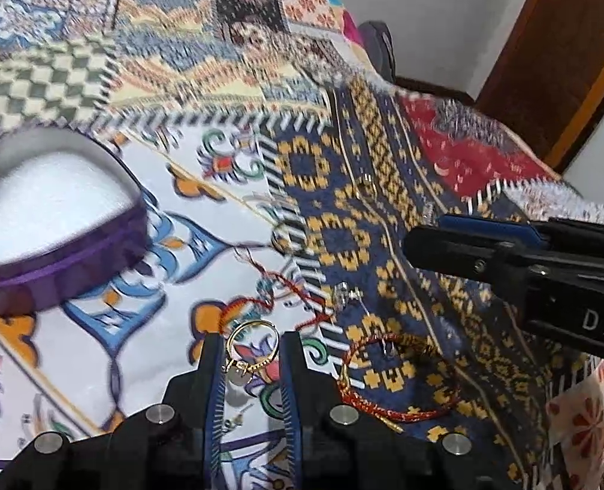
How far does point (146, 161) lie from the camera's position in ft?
0.677

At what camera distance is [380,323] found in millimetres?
186

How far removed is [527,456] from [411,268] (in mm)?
133

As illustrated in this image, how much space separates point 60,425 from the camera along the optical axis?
3.99 inches

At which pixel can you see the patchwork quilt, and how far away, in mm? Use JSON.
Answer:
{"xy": [229, 64], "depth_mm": 272}

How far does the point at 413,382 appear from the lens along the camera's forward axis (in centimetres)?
16.9

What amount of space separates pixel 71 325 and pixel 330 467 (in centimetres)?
11.8

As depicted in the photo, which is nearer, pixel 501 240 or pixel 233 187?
pixel 501 240

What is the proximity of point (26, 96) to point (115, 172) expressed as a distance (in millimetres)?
138

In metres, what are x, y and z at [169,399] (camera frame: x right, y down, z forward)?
(-0.033, 0.040, 0.083)

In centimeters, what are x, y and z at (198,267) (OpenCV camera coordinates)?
(-5.0, 1.1, 17.2)

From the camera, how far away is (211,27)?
20.57 inches

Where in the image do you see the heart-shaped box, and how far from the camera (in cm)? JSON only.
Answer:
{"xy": [47, 232], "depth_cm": 13.0}

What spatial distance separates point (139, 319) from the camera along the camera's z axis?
0.142m

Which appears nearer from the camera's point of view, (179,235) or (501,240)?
(501,240)

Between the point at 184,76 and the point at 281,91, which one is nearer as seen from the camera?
the point at 184,76

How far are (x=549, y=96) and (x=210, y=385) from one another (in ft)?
7.033

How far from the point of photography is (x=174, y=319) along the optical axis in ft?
0.487

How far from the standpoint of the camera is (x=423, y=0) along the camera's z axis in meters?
1.454
